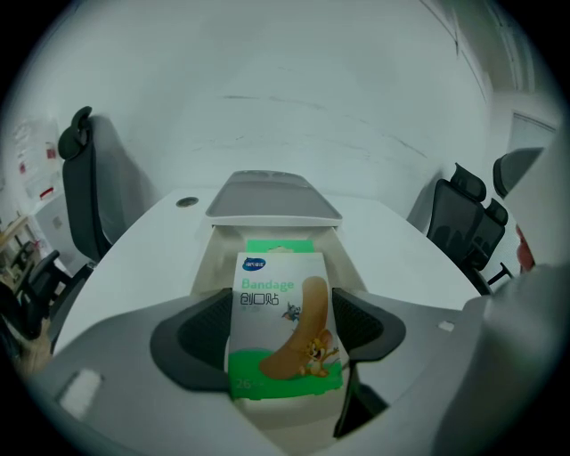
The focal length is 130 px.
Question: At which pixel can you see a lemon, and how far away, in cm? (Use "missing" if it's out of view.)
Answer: missing

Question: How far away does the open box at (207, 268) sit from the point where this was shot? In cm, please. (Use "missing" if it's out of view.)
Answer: About 12.6 centimetres.

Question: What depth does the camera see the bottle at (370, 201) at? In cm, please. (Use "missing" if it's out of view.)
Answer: missing

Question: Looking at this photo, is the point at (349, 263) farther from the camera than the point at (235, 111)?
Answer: no

